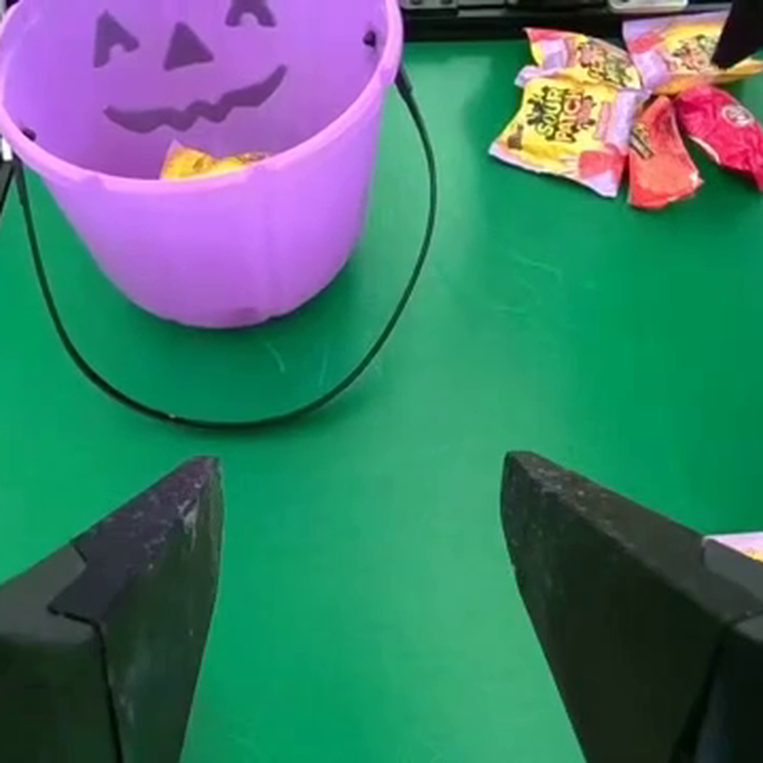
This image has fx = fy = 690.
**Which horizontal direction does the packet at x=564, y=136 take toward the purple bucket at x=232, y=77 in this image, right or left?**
left

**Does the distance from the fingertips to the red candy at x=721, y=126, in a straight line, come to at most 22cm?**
nope

